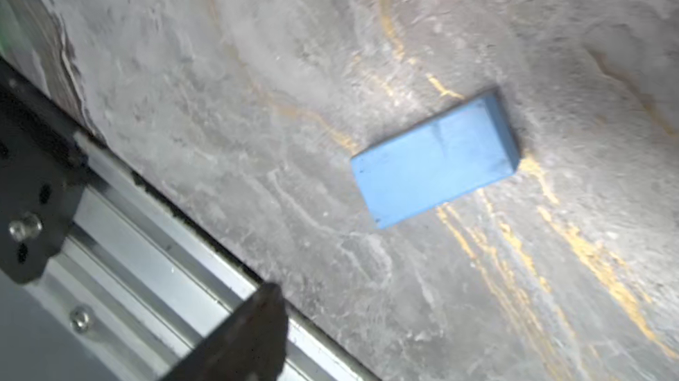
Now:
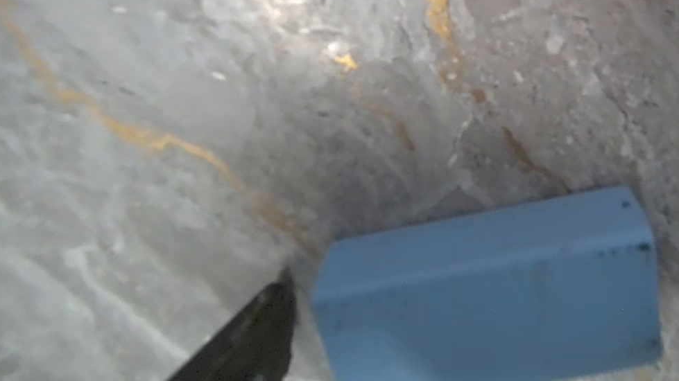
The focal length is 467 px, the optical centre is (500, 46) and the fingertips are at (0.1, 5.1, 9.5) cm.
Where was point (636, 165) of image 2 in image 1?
[495, 80]
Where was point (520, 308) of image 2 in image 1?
[435, 151]
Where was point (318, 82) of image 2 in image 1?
[348, 70]
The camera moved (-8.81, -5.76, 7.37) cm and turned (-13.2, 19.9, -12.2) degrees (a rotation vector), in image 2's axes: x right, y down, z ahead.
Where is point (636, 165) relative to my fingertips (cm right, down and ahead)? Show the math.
Match in image 1: (495, 80)
Lens distortion: small
Without the rotation = (495, 80) rotated by (13.2, -19.9, 12.2) degrees = (329, -50)
Disparity in x = 329 - 636 = -307 px
Pixels from centre = 329 - 500 = -171 px
Depth = (focal length * move right - pixels from centre * move ahead) / disparity = (467 * (-8.81) - (-171) * 7.37) / (-307) = (-4114.27 - (-1260.27)) / (-307) = -2854 / (-307) = 9.3 cm
Right of the camera ≈ 2.7 cm
Down from the camera ≈ 2.2 cm
From the fingertips = (right, down, depth) - fingertips = (2.7, 2.2, 9.3) - (0.1, 5.1, 9.5) = (2.6, -2.9, -0.2) cm
Would the fingertips close on that exact spot? no
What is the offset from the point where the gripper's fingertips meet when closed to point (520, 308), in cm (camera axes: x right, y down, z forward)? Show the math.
Match in image 1: (435, 151)
Lens distortion: small
Without the rotation = (435, 151) rotated by (13.2, -19.9, 12.2) degrees = (246, 11)
Disparity in y = 11 - 308 = -297 px
Pixels from centre = 11 - 46 = -35 px
Depth = (focal length * move down - pixels from centre * move ahead) / disparity = (467 * (-5.76) - (-35) * 7.37) / (-297) = (-2689.92 - (-257.95)) / (-297) = -2431.97 / (-297) = 8.2 cm
Right of the camera ≈ 0.4 cm
Down from the camera ≈ 4.3 cm
From the fingertips = (right, down, depth) - fingertips = (0.4, 4.3, 8.2) - (0.1, 5.1, 9.5) = (0.3, -0.8, -1.3) cm
Would the fingertips close on that exact spot? maybe
